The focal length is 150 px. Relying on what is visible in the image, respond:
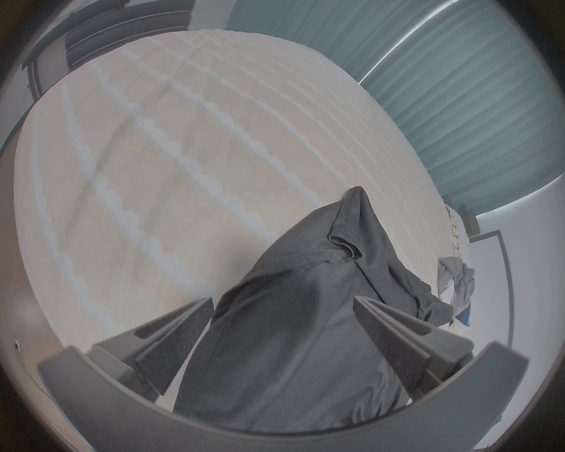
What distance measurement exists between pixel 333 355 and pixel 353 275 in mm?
99

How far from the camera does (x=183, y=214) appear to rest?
0.117m

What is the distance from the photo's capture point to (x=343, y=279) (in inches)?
6.49

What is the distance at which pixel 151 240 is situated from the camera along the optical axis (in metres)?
0.100

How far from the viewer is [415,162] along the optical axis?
2.089 feet

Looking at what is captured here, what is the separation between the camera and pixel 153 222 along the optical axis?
4.10 inches

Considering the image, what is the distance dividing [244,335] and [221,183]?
0.453 feet

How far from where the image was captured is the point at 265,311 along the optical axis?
0.120 metres

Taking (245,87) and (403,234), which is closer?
(245,87)

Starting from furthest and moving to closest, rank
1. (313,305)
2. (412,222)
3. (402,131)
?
(402,131)
(412,222)
(313,305)

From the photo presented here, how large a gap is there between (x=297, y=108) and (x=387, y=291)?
1.127ft

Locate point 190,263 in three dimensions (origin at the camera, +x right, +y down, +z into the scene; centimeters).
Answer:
(-7.4, 3.1, 11.0)

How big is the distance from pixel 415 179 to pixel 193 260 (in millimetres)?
757

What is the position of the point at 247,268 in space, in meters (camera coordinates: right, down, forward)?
(-0.030, 0.038, 0.129)

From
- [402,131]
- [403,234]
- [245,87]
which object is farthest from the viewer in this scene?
[402,131]

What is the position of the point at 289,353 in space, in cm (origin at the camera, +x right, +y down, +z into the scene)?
(0.7, 12.0, 11.7)

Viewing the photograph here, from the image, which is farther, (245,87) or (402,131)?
(402,131)

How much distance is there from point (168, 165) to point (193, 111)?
86 mm

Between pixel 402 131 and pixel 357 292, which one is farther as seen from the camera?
pixel 402 131

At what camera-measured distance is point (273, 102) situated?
8.36 inches

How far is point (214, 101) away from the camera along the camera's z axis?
16.2 cm

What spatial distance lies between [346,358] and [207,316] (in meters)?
0.174

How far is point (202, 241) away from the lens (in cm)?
11.9
